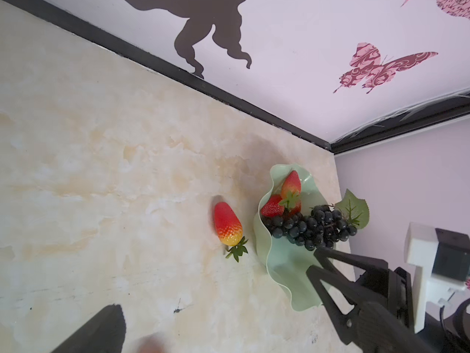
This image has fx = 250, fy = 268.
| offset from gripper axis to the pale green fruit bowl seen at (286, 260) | Right by 9.2 centimetres, down by 25.2 centimetres |
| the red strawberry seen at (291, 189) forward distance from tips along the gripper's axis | 29.7 centimetres |
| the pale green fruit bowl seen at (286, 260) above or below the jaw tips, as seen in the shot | Above |
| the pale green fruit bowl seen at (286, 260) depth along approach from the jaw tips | 29.1 centimetres |
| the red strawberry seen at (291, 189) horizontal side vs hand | Right |
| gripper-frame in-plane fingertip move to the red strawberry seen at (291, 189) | Right by 9.0 centimetres, down by 11.3 centimetres |
